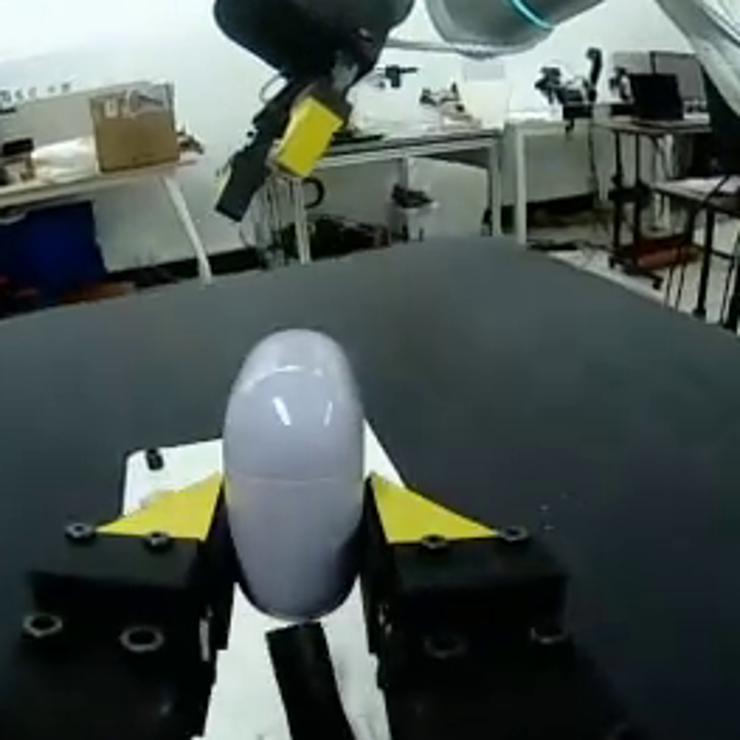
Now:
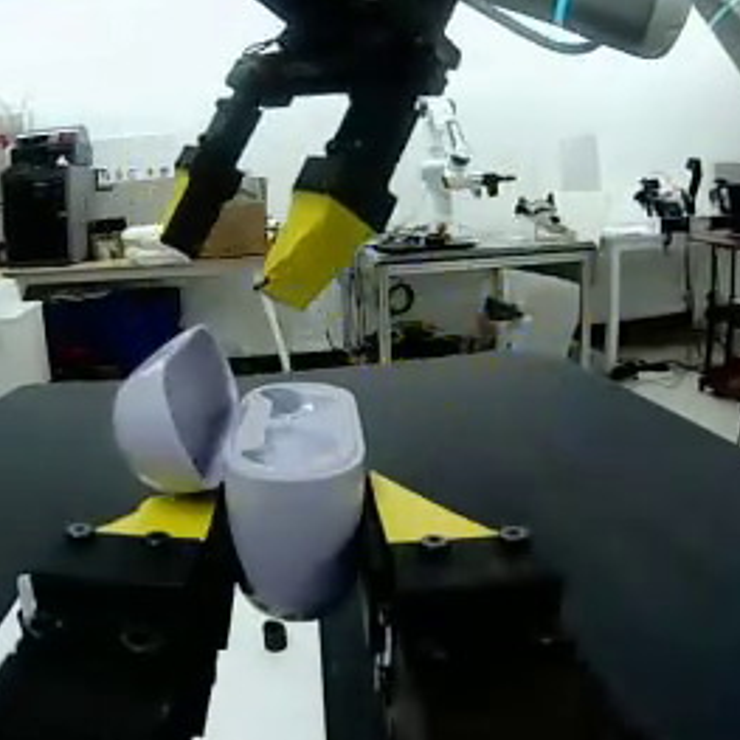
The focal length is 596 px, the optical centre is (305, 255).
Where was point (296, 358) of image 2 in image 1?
[214, 261]
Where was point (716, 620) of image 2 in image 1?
[705, 447]
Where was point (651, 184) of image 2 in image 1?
[552, 72]
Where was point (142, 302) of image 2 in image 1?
[56, 220]
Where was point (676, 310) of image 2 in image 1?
[582, 192]
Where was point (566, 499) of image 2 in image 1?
[557, 361]
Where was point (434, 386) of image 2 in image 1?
[403, 274]
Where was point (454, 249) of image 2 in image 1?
[361, 141]
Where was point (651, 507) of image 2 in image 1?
[628, 364]
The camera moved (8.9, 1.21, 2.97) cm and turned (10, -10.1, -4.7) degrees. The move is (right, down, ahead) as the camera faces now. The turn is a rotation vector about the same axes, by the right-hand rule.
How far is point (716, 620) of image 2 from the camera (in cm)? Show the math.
Match in image 1: (705, 447)
Lens distortion: too large to triangulate
Depth ≈ 19.8 cm
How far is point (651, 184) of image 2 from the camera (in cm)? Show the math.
Match in image 1: (552, 72)
Lens distortion: too large to triangulate
Depth ≈ 275.1 cm
